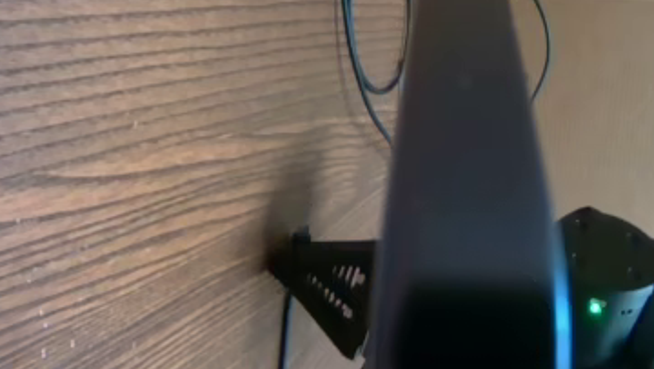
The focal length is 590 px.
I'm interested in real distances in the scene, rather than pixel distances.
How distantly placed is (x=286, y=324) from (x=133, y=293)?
15.5cm

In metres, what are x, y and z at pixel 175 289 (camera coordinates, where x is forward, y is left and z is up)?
(0.295, 0.069, -0.049)

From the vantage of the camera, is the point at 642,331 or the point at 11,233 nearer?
the point at 11,233

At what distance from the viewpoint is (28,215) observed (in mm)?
217

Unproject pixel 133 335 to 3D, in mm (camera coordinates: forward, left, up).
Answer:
(272, 81, -64)

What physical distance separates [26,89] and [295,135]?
0.198 meters

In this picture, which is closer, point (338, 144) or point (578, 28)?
point (338, 144)

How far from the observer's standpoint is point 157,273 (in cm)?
28.3

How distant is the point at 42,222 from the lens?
0.223 m

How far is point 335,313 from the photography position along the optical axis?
1.161 ft

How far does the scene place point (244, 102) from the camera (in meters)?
0.331

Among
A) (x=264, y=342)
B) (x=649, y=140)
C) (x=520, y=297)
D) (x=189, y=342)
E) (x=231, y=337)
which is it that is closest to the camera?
(x=520, y=297)

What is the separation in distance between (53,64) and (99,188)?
0.050m

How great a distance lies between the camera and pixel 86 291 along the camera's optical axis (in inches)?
9.63

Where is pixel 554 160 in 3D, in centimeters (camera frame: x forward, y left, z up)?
(94.3, -38.2, 3.9)

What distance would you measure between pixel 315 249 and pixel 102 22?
0.609 ft

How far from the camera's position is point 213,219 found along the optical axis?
318 millimetres

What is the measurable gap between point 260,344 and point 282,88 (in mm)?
158

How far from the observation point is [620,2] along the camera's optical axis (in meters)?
0.858

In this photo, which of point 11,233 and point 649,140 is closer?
point 11,233

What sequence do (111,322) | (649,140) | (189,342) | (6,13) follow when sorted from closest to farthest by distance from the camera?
(6,13) → (111,322) → (189,342) → (649,140)

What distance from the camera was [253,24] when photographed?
1.090 ft

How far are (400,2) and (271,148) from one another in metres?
0.281
